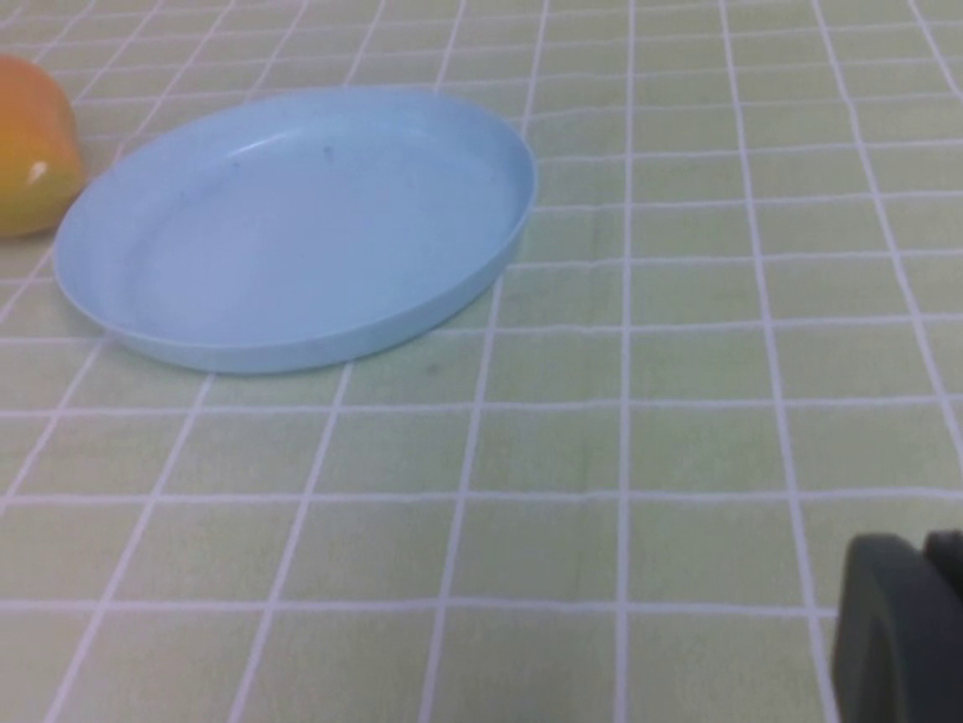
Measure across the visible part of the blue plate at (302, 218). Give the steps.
Actual size ≈ 19.1 cm
Opposite edges: (59, 283), (536, 181)
Size in pixels = √((536 - 59)² + (283 - 181)²) = 488 px
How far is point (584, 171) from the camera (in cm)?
45.8
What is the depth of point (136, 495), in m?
0.328
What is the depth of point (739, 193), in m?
0.432
